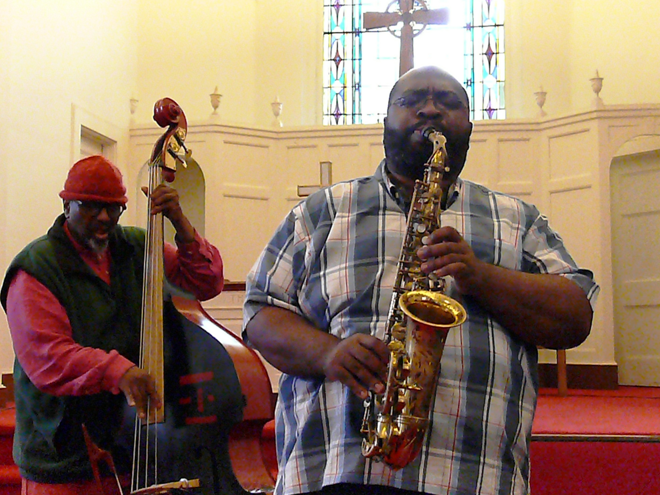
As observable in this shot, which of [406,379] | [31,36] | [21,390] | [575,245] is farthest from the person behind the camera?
[575,245]

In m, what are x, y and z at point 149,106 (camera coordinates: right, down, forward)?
(-1.90, -1.48, 8.44)

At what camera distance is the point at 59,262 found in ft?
7.87

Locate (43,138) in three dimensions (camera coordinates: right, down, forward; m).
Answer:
(-2.26, -0.86, 6.35)

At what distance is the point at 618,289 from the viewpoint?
303 inches

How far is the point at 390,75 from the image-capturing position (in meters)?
8.93

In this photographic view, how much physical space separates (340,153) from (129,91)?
230cm

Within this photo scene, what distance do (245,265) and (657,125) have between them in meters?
4.00

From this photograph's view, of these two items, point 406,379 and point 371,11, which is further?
point 371,11

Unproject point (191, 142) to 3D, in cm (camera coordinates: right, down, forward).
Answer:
(-134, -102, 778)

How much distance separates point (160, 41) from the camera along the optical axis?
855 cm

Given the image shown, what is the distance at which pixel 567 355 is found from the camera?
7242 mm

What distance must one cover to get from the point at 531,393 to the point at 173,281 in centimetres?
142

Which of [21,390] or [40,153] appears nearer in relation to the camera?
[21,390]

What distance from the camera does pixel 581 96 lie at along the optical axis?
8136 millimetres

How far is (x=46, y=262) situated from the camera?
2.38 meters

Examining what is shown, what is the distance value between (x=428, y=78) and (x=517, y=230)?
33cm

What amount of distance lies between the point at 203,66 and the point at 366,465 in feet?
25.2

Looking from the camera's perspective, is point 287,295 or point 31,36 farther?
point 31,36

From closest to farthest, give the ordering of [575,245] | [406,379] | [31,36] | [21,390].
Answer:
[406,379]
[21,390]
[31,36]
[575,245]

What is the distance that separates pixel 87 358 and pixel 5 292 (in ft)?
1.56

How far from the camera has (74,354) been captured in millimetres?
2189

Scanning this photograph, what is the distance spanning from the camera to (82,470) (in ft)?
7.46
